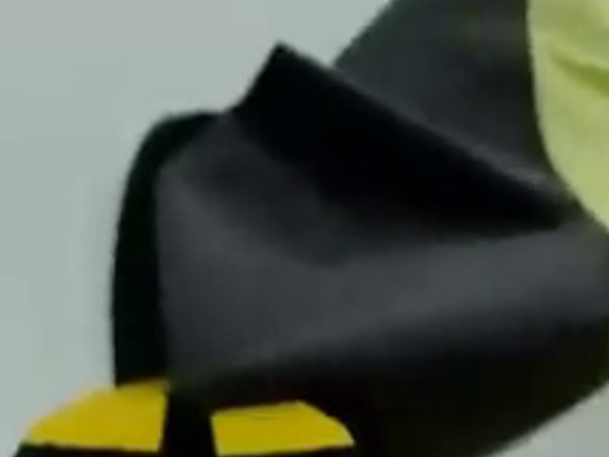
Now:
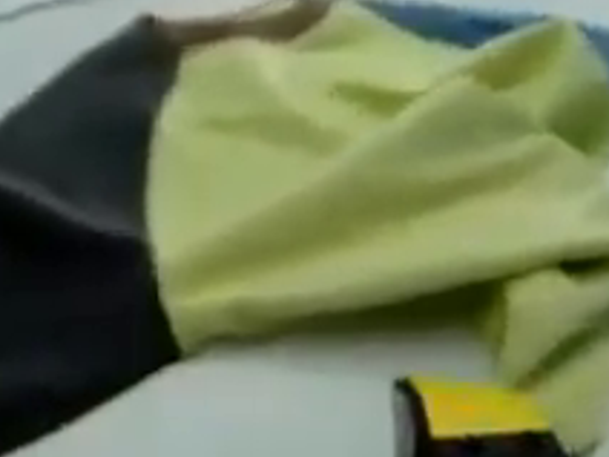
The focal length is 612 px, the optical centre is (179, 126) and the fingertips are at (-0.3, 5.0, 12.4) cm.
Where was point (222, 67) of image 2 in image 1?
[576, 10]
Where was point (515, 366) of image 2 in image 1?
out of view
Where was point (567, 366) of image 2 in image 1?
out of view
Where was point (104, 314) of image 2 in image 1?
[549, 275]
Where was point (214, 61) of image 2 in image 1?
[565, 3]
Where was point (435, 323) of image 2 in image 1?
out of view
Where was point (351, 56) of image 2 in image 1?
out of view
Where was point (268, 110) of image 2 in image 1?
out of view
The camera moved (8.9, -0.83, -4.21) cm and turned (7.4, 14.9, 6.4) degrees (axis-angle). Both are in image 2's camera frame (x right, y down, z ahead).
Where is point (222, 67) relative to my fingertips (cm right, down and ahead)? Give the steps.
In image 1: (576, 10)
Lens distortion: too large to triangulate
Depth by eye ~ 31.5 cm
Right of the camera = (x - centre x) * depth / focal length = (222 - 179) * 31.5 / 612 = 2.2 cm
Down from the camera = (y - centre y) * depth / focal length = (67 - 126) * 31.5 / 612 = -3.0 cm
Offset = (right, down, depth) - fingertips = (2.2, -3.0, 31.5) - (-0.3, 5.0, 12.4) = (2.5, -8.0, 19.1) cm
Between the fingers? no
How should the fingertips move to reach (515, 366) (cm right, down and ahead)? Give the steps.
In image 1: out of view, so can't triangulate
Depth by eye ~ 16.8 cm
Right of the camera ~ 11.0 cm
Down from the camera ~ 7.9 cm
Offset = (right, down, depth) - fingertips = (11.0, 7.9, 16.8) - (-0.3, 5.0, 12.4) = (11.3, 2.9, 4.4) cm
Between the fingers? no
